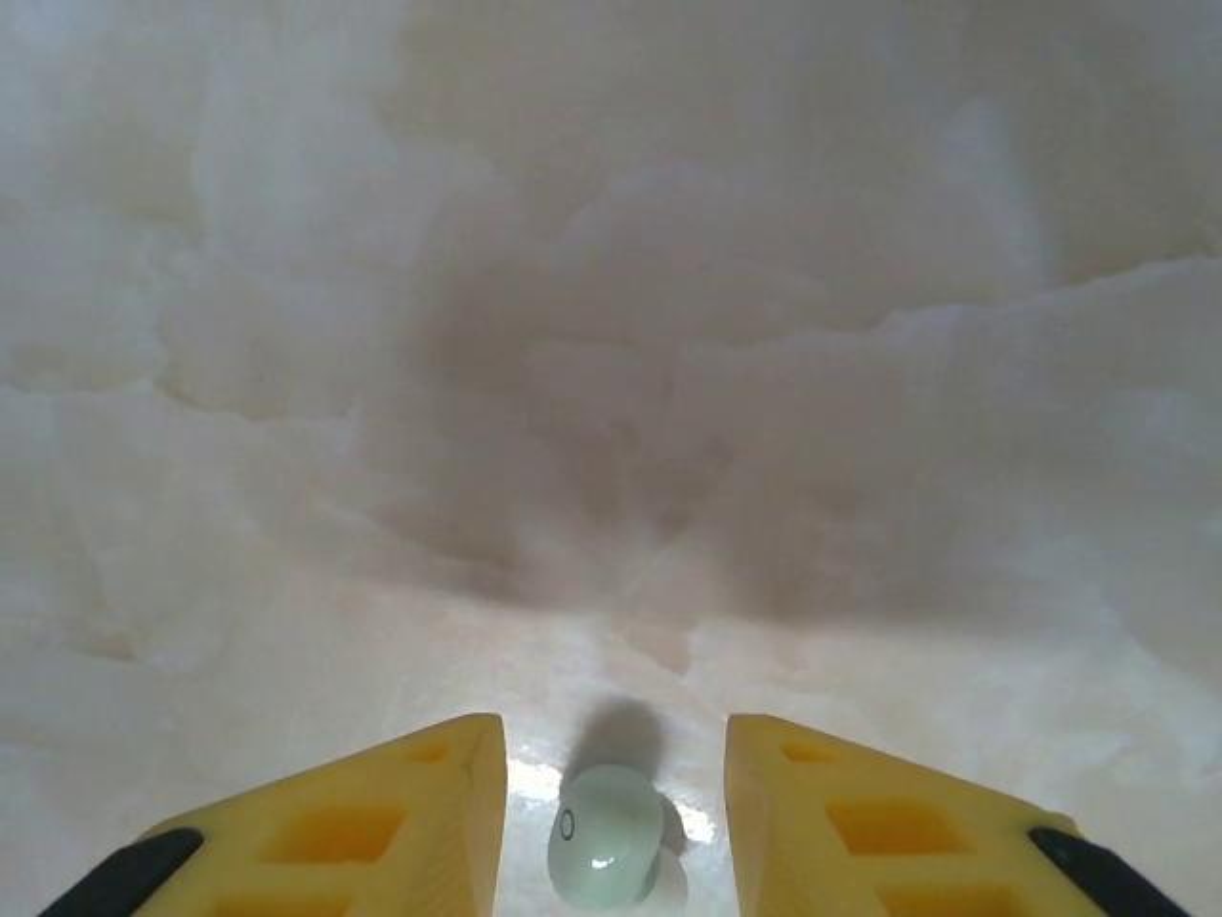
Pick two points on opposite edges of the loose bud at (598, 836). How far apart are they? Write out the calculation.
True span ≈ 1.6 cm
Edge pixels: (553, 829), (660, 847)
Span in the image = sqrt((660 - 553)^2 + (847 - 829)^2) = 109 px
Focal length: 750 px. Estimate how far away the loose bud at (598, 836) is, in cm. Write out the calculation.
Depth = focal length * true span / span in the image = 750 * 1.6 / 109 = 11.0 cm
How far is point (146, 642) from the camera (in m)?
0.117
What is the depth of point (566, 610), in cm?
11.2
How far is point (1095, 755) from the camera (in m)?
0.112
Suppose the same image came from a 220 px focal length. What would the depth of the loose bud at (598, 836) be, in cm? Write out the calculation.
Depth = focal length * true span / span in the image = 220 * 1.6 / 109 = 3.2 cm
